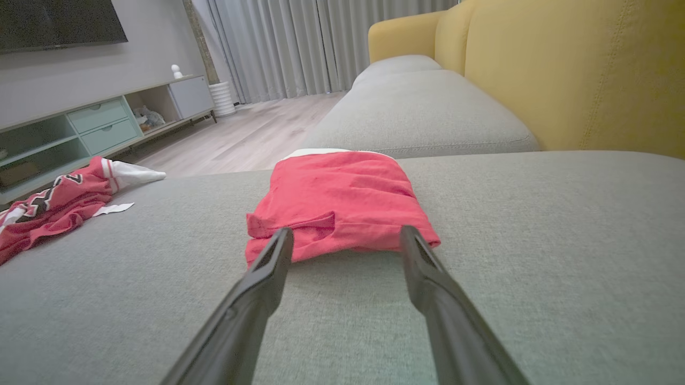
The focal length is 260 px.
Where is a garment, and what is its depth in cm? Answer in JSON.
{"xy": [341, 197], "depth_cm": 23.4}
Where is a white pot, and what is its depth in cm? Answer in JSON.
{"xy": [225, 108], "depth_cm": 313.8}
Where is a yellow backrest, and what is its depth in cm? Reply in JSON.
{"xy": [576, 60], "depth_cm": 45.6}
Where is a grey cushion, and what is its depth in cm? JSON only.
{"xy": [560, 222], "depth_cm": 23.1}
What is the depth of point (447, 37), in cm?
173.0
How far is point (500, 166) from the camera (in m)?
0.344
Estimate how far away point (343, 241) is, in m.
0.191
